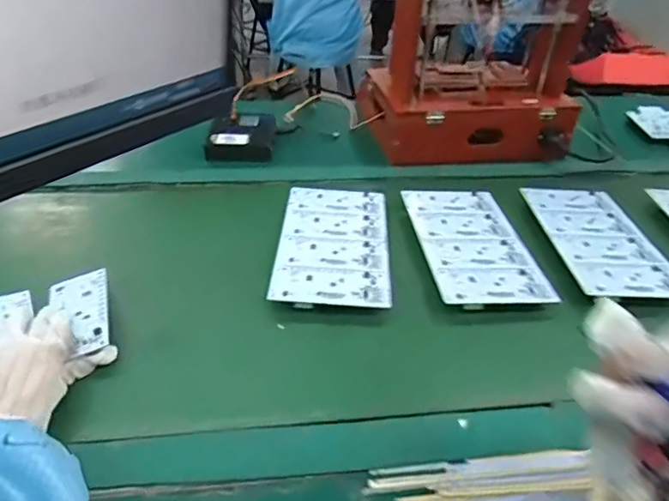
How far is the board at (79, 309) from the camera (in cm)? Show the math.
Endpoints: (80, 274), (80, 355)
True size ~ 7.7 cm
Apparent size = 355 - 274 = 81 px
Focal length ~ 500 px
Distance from the camera = focal length * true size / apparent size = 500 * 7.7 / 81 = 47.5 cm
